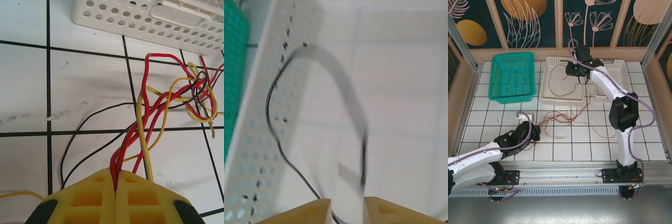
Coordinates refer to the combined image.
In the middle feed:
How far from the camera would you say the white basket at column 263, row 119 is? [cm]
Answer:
That's 26.5 centimetres.
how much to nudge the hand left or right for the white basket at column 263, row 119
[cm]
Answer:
8.2 centimetres left, more or less.
